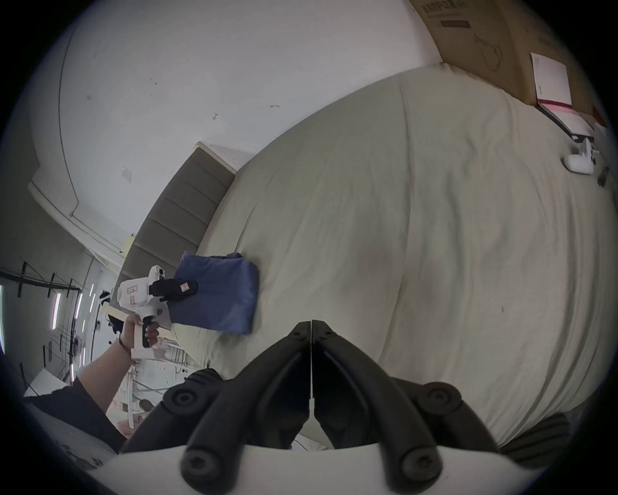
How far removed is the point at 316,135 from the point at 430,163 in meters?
0.484

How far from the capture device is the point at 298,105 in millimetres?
801

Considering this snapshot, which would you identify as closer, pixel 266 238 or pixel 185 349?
pixel 266 238

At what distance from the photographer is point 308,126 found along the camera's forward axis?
726mm

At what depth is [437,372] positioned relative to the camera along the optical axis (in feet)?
0.432

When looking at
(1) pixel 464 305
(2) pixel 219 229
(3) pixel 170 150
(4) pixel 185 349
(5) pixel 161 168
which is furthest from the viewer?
(5) pixel 161 168

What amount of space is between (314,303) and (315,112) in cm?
98.8

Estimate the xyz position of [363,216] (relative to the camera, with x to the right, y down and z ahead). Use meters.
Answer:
(0.091, -0.053, 0.294)

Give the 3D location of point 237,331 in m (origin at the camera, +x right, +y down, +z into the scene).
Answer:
(-0.149, 0.173, 0.335)

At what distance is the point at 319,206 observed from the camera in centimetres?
37.9

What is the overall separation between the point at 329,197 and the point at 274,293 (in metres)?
0.226

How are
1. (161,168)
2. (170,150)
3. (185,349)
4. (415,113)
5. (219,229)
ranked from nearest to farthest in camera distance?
(415,113)
(185,349)
(219,229)
(170,150)
(161,168)

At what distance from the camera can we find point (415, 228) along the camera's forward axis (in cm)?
22.6

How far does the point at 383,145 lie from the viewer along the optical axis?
0.345 meters

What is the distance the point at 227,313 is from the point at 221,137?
46.07 inches

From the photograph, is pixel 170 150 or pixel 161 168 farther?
pixel 161 168

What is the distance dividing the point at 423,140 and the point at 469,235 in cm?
23.1

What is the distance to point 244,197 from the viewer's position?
744 millimetres

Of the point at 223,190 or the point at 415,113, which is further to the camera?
the point at 223,190

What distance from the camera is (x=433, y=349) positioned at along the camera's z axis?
0.485ft

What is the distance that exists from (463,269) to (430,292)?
5.1 cm

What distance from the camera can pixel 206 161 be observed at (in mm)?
1043

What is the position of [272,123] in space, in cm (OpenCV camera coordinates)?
(-21.5, -73.8, 91.0)
